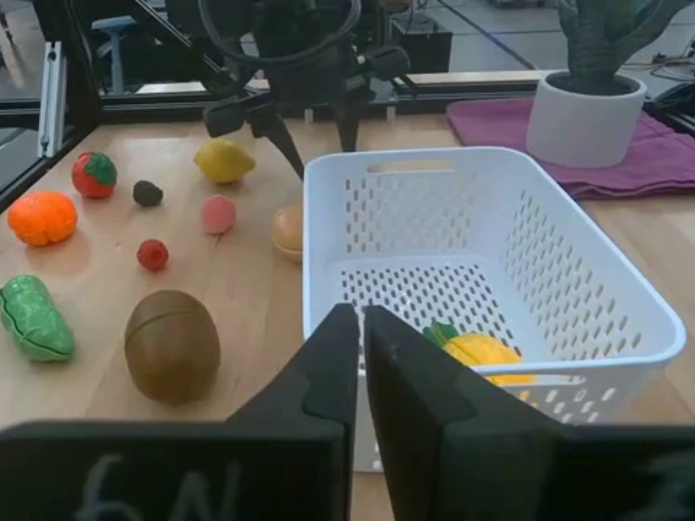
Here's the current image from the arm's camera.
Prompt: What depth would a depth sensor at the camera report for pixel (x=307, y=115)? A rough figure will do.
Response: 25 inches

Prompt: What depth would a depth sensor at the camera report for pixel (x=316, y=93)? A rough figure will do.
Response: 15 inches

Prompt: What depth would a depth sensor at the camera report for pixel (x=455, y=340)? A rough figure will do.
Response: 10 inches

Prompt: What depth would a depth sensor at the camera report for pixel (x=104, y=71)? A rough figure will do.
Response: 25 inches

